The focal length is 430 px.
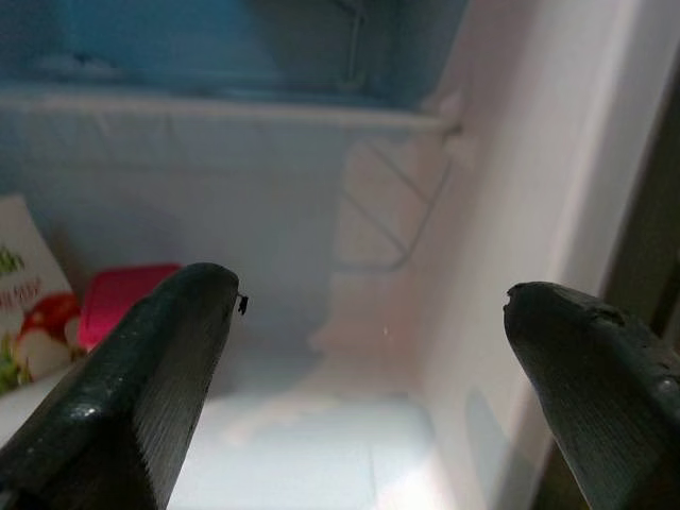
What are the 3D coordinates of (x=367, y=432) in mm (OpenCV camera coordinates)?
(16, 114, 268)

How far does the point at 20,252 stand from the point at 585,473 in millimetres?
334

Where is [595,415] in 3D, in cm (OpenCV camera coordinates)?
(4.2, 2.7, 7.1)

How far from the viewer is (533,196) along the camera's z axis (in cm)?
14.9

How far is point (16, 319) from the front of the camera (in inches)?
10.84

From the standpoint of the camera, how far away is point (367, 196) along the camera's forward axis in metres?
0.34

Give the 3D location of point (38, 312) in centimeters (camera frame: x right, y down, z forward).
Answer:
(-20.2, 4.2, 28.5)

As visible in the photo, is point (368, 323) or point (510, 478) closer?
point (510, 478)

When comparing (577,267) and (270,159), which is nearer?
(577,267)

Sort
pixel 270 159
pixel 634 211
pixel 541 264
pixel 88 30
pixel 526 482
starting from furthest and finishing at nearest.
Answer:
1. pixel 88 30
2. pixel 270 159
3. pixel 526 482
4. pixel 541 264
5. pixel 634 211

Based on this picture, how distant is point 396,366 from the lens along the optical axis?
327 mm

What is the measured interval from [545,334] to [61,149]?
0.35m

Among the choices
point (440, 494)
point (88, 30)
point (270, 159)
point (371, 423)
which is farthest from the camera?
point (88, 30)

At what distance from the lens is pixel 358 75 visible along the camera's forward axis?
439mm

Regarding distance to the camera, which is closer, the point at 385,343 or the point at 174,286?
the point at 174,286

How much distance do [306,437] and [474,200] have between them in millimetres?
172

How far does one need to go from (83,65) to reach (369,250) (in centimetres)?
28.4

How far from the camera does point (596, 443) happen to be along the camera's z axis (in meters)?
0.07

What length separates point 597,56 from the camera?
12.1 centimetres

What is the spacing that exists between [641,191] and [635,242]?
0.01 meters

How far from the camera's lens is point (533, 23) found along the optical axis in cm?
15.5

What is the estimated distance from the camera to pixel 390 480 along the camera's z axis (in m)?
0.23

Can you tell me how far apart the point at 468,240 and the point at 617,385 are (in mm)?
151
